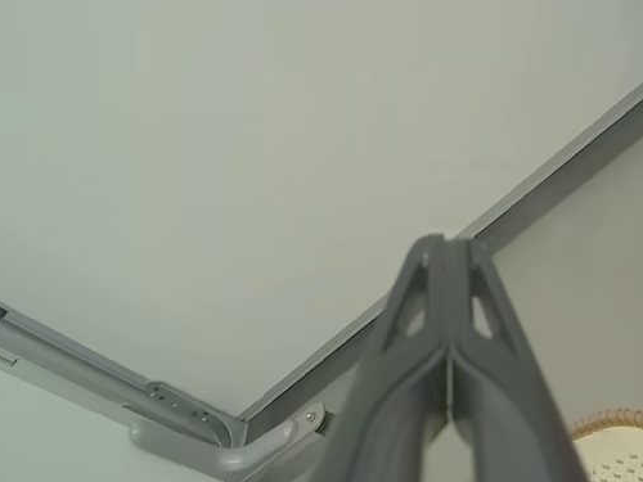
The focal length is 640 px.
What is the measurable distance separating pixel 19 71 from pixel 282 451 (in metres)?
0.612

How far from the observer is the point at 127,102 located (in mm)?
803

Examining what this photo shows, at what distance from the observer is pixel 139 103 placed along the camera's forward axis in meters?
0.804

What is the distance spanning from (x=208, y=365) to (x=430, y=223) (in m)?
0.437

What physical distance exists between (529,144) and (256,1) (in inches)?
15.03

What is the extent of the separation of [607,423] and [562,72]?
1.524ft

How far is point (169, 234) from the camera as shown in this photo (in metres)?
0.916

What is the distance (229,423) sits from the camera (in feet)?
3.683

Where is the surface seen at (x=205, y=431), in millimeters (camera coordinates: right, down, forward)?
(-184, 311, 1097)

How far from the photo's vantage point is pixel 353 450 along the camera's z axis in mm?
70

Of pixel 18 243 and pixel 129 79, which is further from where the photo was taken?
pixel 18 243

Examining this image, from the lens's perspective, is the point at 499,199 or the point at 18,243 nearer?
the point at 499,199

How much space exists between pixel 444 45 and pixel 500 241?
32.7 cm

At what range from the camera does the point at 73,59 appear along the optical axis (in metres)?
0.776

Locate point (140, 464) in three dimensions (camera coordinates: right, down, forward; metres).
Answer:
(-0.245, 0.311, 0.947)

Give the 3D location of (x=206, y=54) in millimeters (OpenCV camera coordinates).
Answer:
(-133, -220, 762)

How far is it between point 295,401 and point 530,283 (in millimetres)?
495

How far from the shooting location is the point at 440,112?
30.70 inches

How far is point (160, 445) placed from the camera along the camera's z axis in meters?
0.968

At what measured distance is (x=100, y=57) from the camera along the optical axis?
772 millimetres
